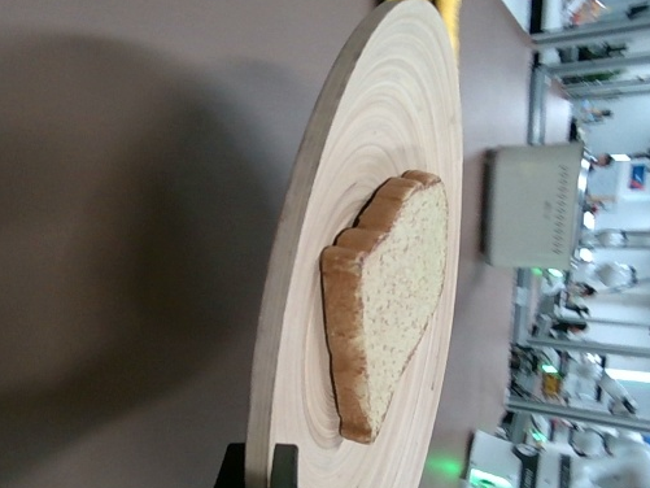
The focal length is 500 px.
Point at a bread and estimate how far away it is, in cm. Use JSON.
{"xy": [382, 270], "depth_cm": 20.9}
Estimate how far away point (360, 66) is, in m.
0.167
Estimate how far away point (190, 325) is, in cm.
26.6
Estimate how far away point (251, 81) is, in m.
0.295
